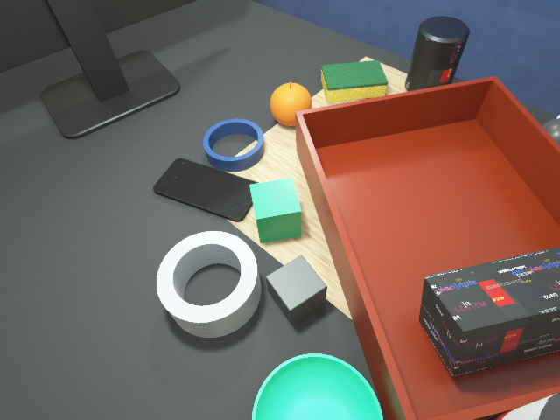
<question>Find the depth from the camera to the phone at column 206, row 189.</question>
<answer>54.4 cm</answer>
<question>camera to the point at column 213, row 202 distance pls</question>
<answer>53.0 cm</answer>
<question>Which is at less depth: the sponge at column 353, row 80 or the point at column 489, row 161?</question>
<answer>The point at column 489, row 161</answer>
